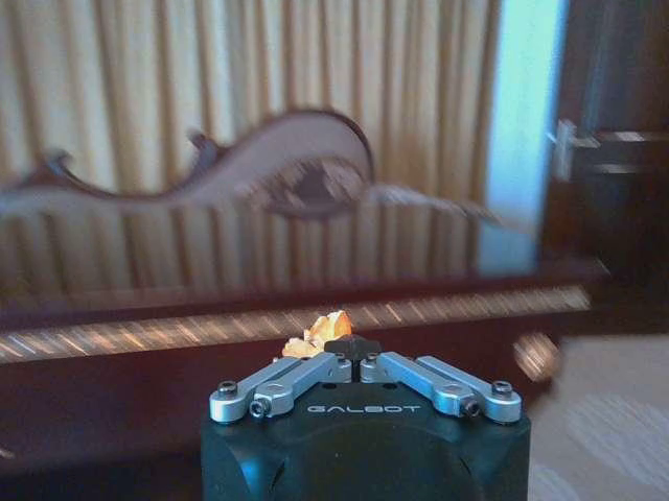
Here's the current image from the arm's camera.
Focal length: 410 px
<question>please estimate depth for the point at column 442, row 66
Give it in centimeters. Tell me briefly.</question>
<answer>From the lens, the point at column 442, row 66 is about 250.4 cm away.</answer>
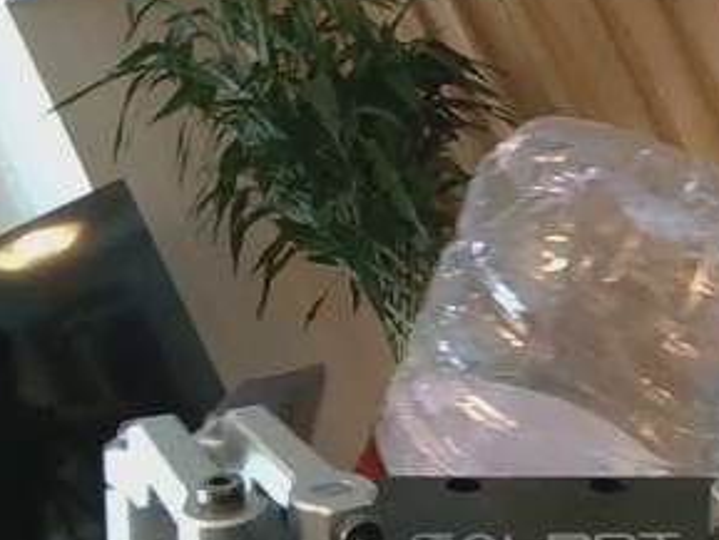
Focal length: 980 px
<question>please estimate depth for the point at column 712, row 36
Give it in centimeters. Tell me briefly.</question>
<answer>From the lens, the point at column 712, row 36 is about 219.2 cm away.</answer>
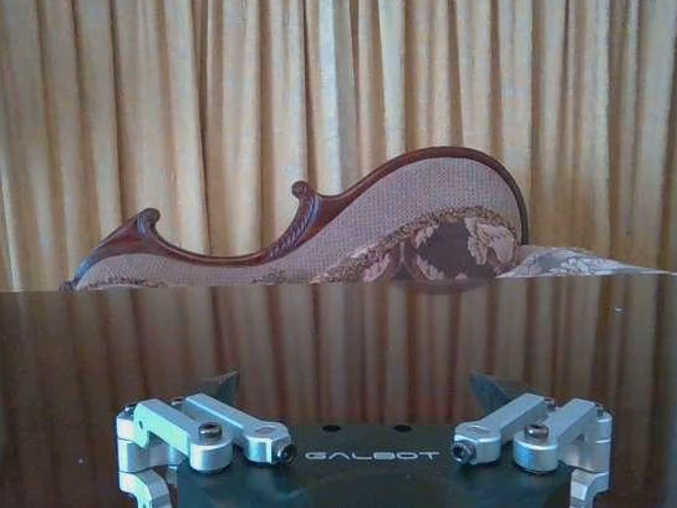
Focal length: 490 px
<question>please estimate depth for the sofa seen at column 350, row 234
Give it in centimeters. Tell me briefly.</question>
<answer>From the lens, the sofa seen at column 350, row 234 is about 172.0 cm away.</answer>
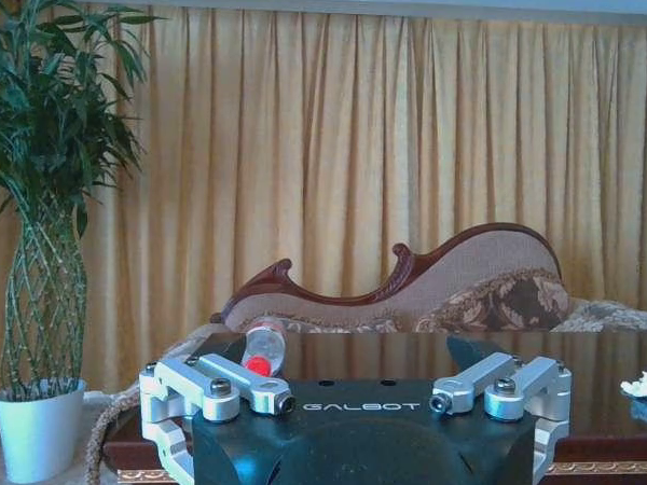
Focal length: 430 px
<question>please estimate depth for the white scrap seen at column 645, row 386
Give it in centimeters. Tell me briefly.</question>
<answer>From the lens, the white scrap seen at column 645, row 386 is about 51.2 cm away.</answer>
